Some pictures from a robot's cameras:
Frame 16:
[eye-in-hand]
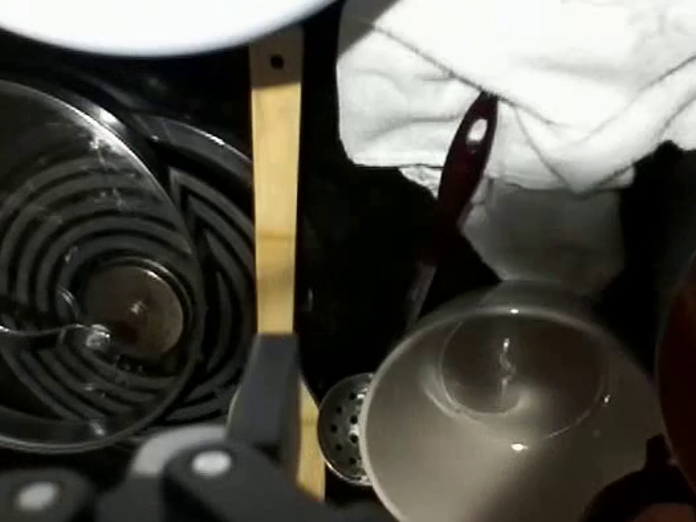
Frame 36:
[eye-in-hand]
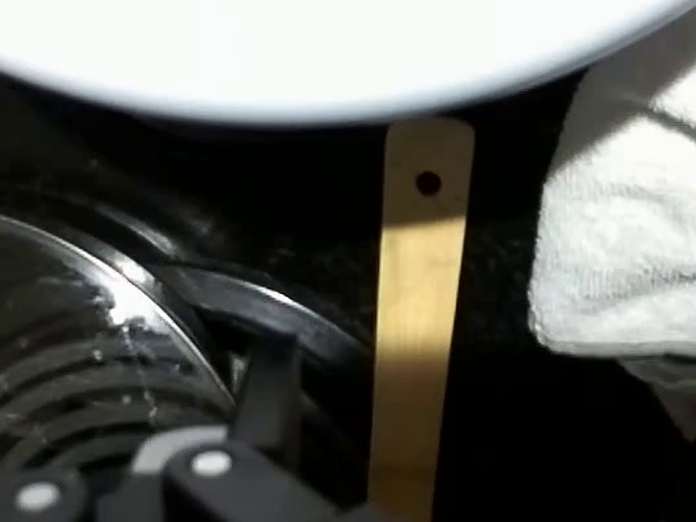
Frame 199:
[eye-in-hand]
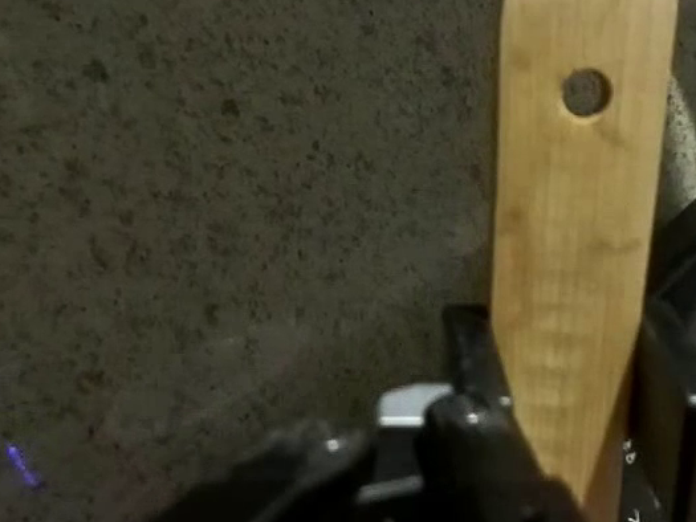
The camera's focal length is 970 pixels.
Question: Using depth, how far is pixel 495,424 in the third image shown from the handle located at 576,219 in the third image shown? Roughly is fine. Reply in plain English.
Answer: About 40mm, straight-line.

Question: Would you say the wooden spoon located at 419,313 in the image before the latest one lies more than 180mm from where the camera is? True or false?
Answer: true

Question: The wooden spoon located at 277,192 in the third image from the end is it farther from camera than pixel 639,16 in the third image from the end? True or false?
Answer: true

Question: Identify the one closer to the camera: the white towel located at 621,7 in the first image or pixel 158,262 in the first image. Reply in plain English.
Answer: Looks like the white towel located at 621,7 in the first image.

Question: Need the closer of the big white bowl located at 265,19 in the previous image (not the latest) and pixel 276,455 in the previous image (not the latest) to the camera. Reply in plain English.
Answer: I'd say pixel 276,455 in the previous image (not the latest).

